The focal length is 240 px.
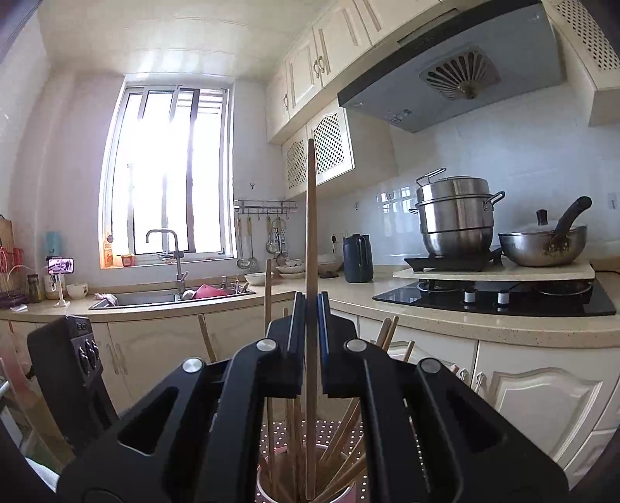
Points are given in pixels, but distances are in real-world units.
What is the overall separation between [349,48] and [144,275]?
5.273ft

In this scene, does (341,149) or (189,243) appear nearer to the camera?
(341,149)

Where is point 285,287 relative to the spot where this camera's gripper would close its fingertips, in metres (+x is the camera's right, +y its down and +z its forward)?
(-0.126, 0.199, 1.020)

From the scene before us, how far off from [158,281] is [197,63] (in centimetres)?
152.2

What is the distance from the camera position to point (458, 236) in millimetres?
617

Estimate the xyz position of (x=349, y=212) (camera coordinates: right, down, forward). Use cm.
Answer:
(25.5, -17.6, 157.4)

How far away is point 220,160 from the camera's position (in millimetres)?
1543

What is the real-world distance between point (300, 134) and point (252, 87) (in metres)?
0.681

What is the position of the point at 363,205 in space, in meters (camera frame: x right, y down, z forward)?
(0.327, -0.212, 1.464)

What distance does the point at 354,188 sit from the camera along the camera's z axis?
4.695 feet

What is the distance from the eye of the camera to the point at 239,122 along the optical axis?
1534mm

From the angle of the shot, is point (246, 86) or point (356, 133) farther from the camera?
point (246, 86)

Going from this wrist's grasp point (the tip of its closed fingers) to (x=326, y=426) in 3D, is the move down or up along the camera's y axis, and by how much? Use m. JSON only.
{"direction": "down", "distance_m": 0.253}

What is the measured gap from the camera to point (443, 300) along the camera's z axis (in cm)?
58.9

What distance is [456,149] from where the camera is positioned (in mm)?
888

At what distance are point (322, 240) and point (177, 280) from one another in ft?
3.497

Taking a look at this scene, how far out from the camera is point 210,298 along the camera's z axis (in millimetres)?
916

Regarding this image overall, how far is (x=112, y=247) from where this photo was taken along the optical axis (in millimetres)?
1069

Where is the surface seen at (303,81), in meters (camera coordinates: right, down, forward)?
(-0.047, -0.907, 1.164)

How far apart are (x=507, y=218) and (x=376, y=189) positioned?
792 millimetres

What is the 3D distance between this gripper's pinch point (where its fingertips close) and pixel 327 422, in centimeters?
30.3

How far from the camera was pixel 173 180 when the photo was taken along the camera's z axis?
1.372 metres

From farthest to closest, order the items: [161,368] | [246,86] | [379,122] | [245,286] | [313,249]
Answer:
[246,86] → [379,122] → [245,286] → [161,368] → [313,249]

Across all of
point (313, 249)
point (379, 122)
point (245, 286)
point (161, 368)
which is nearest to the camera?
point (313, 249)

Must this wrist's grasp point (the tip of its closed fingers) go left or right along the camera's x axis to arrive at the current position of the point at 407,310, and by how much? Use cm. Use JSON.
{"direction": "right", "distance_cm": 25.4}

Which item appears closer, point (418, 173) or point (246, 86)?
point (418, 173)

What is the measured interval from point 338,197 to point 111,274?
1593 millimetres
